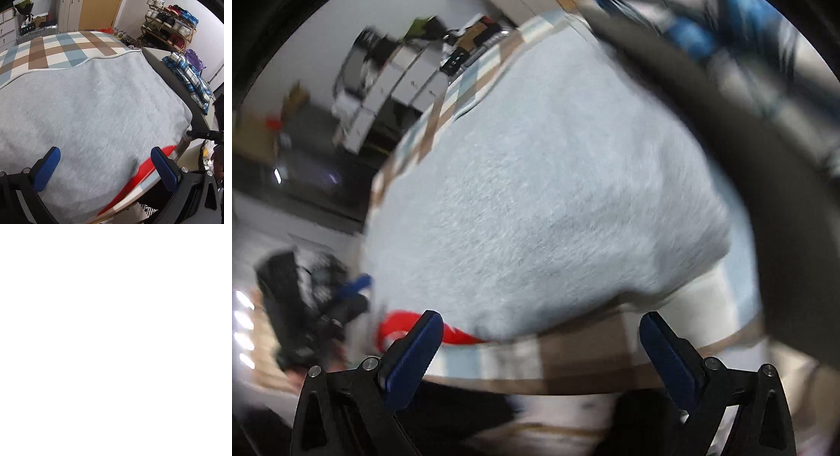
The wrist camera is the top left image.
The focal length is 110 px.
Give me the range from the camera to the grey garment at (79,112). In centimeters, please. 15.9 centimeters.
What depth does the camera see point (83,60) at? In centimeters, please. 24.8 centimeters.
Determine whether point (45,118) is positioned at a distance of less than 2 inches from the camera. No.
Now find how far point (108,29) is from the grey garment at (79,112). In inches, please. 67.8 inches.
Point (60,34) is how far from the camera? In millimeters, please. 356 millimeters.
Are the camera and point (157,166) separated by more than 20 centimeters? No.
